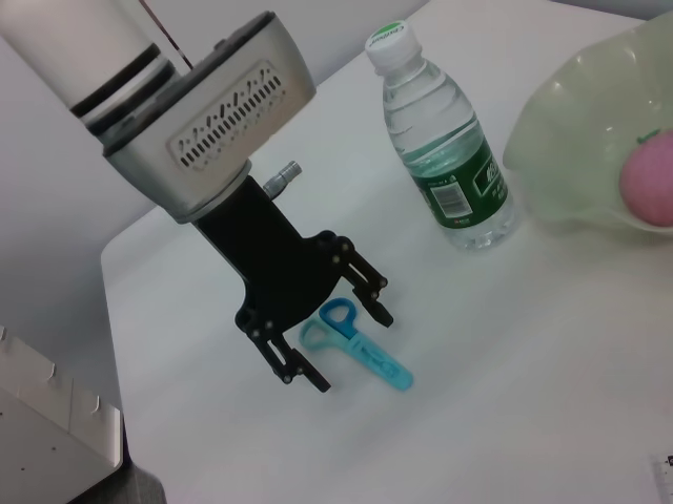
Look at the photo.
Report the depth value at the grey floor at (63, 189).
0.796 m
Could you work out the distance between the surface at (9, 26) and the grey floor at (63, 189)?
0.550 m
Estimate the camera's range to the surface at (9, 26).
0.284 m
Going by depth from the camera, is the surface at (549, 98) the nearer one relative to the surface at (25, 145)? Return a boolean.
True
If you measured straight from the surface at (549, 98) to the surface at (25, 145) with a ruler, what would you get?
0.592 m
For the log: distance between the surface at (448, 276) and the surface at (433, 60)?
0.346 m
The surface at (644, 415) and the surface at (448, 276): which one is nearer to the camera?
The surface at (644, 415)
